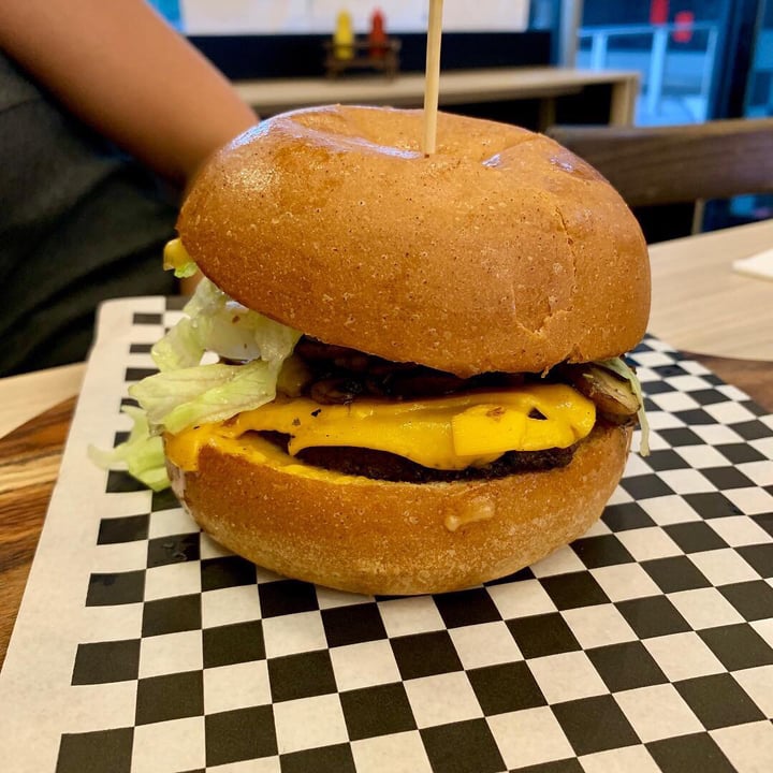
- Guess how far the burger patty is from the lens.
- 307 millimeters
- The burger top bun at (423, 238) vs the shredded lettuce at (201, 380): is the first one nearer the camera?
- yes
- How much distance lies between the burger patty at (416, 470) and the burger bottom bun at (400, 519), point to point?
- 13 millimeters
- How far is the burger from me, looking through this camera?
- 291 millimeters
